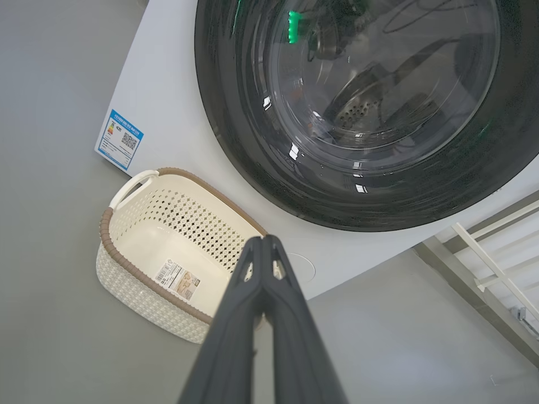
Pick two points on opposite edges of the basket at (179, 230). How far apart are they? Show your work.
Real size ≈ 23.7 cm
Edge pixels: (133, 309), (208, 184)
Size in pixels = √((208 - 133)² + (309 - 184)²) = 146 px
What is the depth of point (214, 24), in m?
0.334
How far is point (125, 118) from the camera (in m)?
0.472
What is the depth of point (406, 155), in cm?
40.9
